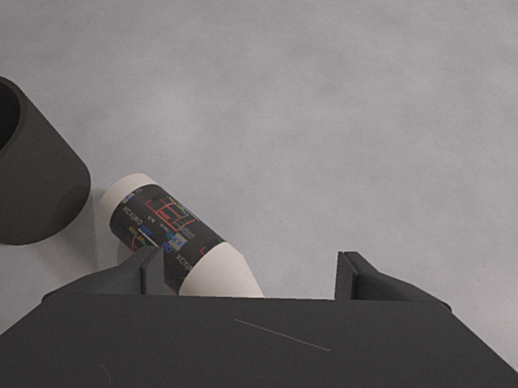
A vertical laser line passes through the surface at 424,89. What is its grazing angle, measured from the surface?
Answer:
about 90 degrees
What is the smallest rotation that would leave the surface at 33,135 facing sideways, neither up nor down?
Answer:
about 1 degree
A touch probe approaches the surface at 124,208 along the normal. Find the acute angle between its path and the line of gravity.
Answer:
about 17 degrees
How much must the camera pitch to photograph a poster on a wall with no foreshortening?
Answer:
about 63 degrees
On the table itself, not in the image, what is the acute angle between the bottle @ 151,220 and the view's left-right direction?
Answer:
about 40 degrees
